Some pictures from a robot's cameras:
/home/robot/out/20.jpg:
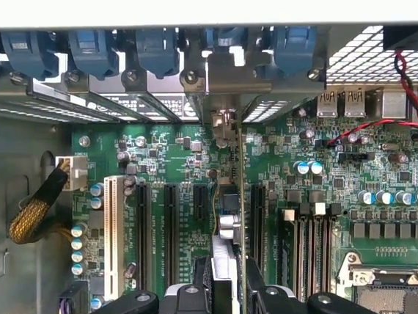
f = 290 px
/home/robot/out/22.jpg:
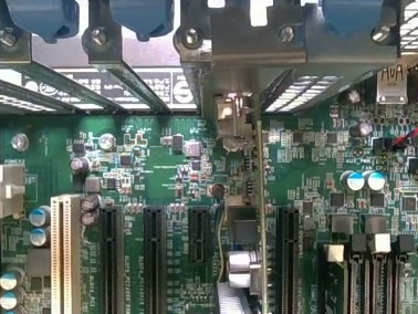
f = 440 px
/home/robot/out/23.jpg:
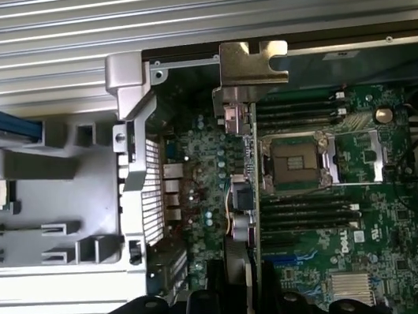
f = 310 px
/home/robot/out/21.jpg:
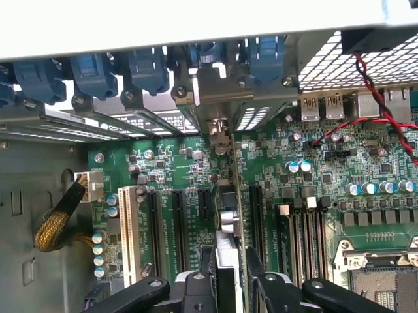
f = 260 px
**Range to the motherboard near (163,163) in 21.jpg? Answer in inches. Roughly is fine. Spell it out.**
Eight inches.

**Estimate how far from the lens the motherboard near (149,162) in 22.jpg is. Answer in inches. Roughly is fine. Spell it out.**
Eight inches.

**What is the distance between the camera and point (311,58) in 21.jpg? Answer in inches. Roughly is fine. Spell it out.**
Four inches.

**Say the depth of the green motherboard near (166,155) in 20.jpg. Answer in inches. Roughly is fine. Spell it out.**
Eight inches.

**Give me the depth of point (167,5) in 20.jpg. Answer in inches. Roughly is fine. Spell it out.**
Two inches.

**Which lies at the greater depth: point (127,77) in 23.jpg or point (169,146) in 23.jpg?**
Point (169,146) in 23.jpg.

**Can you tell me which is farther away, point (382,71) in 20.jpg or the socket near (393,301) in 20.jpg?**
The socket near (393,301) in 20.jpg.

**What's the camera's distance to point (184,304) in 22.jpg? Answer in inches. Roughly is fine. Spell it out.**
Eight inches.

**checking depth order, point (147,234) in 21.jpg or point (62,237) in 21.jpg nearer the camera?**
Point (62,237) in 21.jpg.

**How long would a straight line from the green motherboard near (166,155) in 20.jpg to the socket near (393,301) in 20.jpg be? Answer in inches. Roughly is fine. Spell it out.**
Eight inches.

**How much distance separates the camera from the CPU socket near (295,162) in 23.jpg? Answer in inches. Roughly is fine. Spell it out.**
Fifteen inches.

